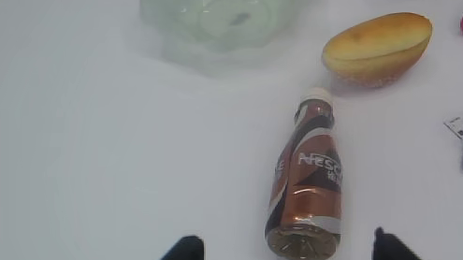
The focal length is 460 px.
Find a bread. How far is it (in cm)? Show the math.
Pixel: (376, 50)
Edge pixels: (331, 70), (431, 30)
Apparent size = sqrt((431 - 331)^2 + (70 - 30)^2) = 108 px
True size: about 10.7 cm
Depth = focal length * true size / apparent size = 460 * 10.7 / 108 = 45.6 cm
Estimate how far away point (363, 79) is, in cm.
46.2
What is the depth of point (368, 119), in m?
0.459
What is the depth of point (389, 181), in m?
0.411
